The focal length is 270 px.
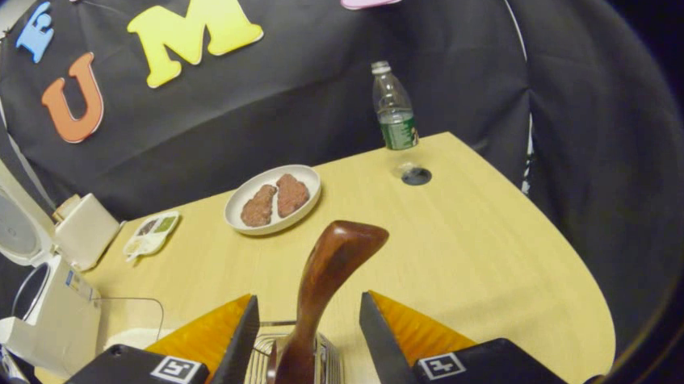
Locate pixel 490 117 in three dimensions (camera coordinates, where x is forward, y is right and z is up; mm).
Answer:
(660, 458, 253)

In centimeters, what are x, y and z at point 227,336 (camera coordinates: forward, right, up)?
(9.0, -4.8, -7.3)

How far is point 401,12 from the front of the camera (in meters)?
0.491

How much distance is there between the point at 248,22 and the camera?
18.87 inches

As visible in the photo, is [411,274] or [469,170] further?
[469,170]

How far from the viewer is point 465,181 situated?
0.392m

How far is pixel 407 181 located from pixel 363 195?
80mm

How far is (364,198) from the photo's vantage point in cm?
42.7

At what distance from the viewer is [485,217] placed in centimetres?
31.6

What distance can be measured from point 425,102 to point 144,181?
34.19 inches

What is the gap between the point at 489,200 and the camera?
33.9cm

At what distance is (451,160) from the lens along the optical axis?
453 mm

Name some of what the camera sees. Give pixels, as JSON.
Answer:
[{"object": "wooden spoon", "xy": [321, 290]}]

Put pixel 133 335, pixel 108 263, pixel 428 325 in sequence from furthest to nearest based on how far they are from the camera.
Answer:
pixel 108 263 → pixel 133 335 → pixel 428 325

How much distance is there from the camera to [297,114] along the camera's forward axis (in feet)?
2.023

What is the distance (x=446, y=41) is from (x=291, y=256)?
2.264ft

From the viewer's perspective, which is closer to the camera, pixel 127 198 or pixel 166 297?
pixel 166 297

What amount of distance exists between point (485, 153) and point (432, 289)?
64.4 cm
